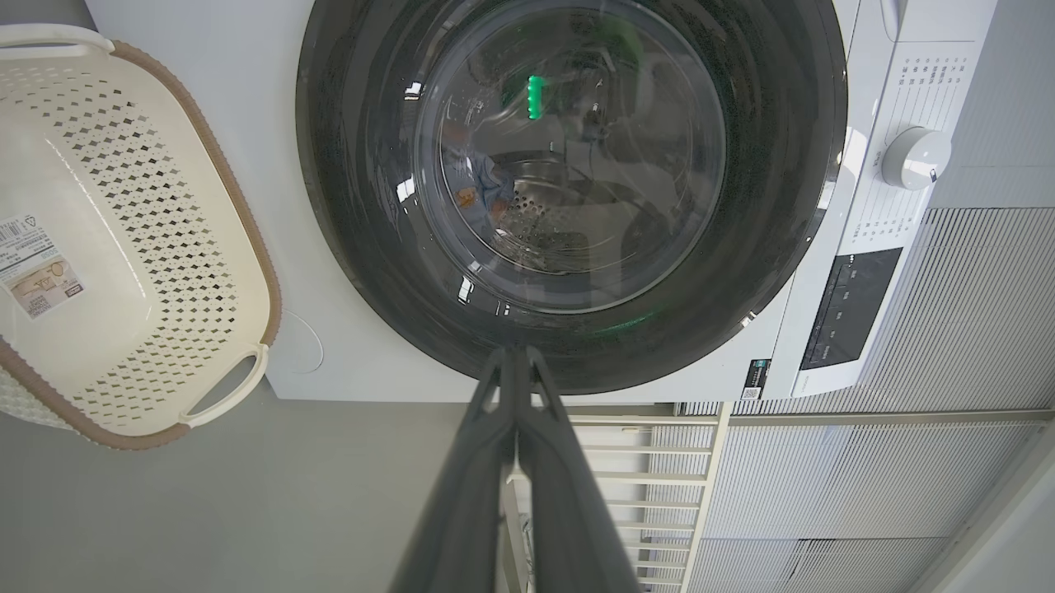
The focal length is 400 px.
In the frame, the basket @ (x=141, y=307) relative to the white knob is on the left.
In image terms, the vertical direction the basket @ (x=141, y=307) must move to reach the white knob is up.
